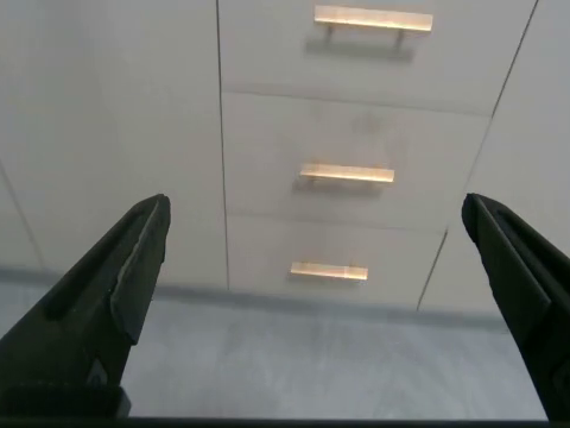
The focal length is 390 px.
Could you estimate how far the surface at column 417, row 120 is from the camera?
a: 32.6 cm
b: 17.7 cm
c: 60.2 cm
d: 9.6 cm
c

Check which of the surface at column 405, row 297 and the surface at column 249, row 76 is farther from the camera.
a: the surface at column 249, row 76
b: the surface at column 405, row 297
b

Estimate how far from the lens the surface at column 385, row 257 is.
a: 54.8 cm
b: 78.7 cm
b

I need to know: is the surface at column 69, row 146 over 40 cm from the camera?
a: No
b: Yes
b

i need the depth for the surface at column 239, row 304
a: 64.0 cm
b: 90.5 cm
b

